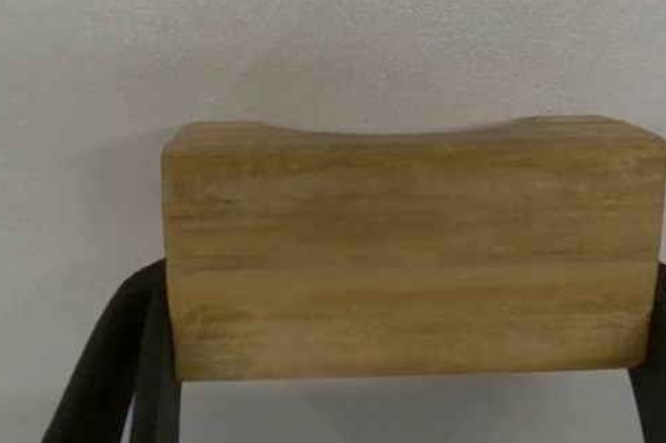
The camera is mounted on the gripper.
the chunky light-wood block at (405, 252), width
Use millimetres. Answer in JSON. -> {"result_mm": 31}
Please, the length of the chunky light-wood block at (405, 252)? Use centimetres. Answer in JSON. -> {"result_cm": 6.2}
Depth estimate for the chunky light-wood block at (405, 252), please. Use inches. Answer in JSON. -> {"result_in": 4.4}
